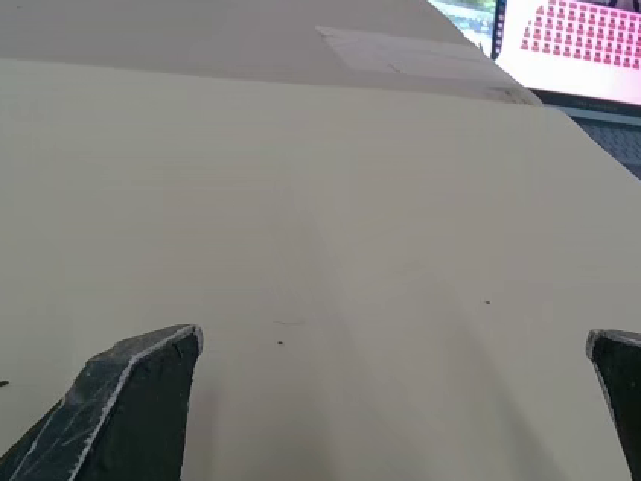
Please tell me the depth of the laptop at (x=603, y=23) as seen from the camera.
28.4 in
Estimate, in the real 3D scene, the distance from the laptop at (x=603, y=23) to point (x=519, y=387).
28.6 in
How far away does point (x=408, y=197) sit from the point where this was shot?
7.3 in
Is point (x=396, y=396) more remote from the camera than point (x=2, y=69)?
no
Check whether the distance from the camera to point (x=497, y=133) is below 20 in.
yes
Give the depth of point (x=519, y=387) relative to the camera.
5.2 in
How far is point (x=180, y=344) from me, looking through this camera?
3.7 in
